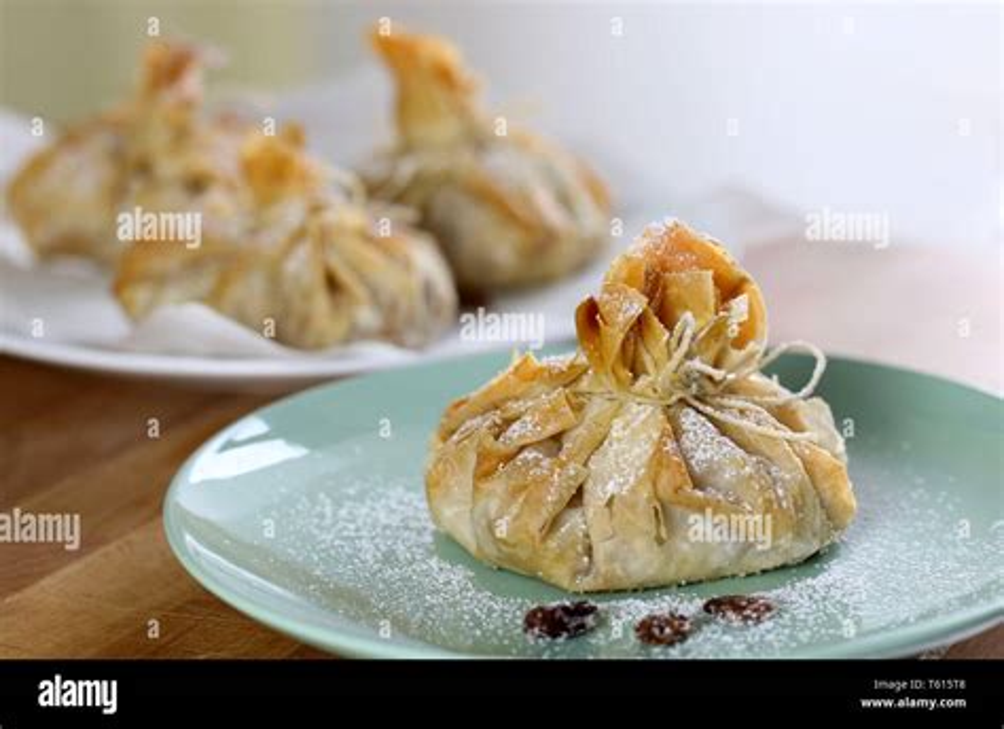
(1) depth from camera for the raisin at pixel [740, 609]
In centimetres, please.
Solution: 54.5cm
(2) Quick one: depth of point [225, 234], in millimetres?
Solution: 803mm
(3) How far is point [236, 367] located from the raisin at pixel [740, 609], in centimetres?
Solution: 21.6cm
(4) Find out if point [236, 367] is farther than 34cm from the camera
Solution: yes
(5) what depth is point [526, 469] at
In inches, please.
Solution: 22.9in
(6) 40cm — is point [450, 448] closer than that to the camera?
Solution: no
